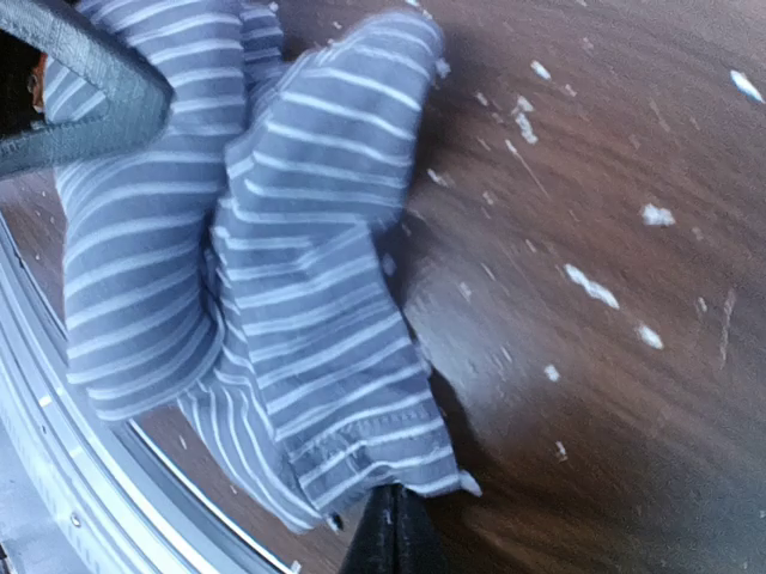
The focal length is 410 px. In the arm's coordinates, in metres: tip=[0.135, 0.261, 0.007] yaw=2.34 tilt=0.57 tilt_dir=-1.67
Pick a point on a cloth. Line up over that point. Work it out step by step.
Cloth: at (228, 298)
Going straight down, the gripper lands at: (398, 498)
Gap right in the image ≈ -0.035 m
Gap up in the image ≈ 0.052 m
Image right, in the arm's axes = (cos(yaw), sin(yaw)) = (cos(2.34), sin(2.34)) = (-0.696, 0.718)
Image up, in the arm's axes = (-sin(yaw), cos(yaw)) = (-0.718, -0.696)
Move = gap right × image right + gap up × image up = -0.035 × (-0.696, 0.718) + 0.052 × (-0.718, -0.696) = (-0.013, -0.061) m
Goal = tip + move = (0.135, 0.261) + (-0.013, -0.061) = (0.122, 0.200) m
Length of the move = √((-0.013)² + (-0.061)²) = 0.062 m
Already lined up (within 0.02 m)? 0.062 ≥ 0.02, so no
